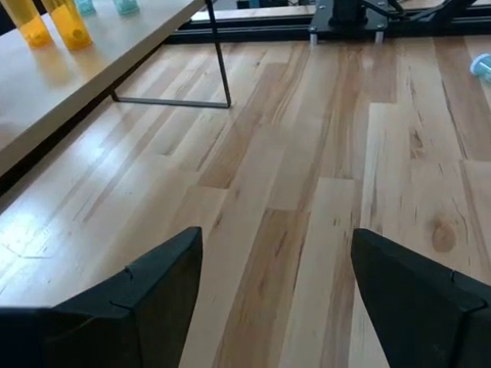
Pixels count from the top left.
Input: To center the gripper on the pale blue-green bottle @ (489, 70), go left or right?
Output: right
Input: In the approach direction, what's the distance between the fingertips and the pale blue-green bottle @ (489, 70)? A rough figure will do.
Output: ~0.34 m
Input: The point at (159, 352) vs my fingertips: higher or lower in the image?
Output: lower
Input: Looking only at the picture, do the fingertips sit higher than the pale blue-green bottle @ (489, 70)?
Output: no
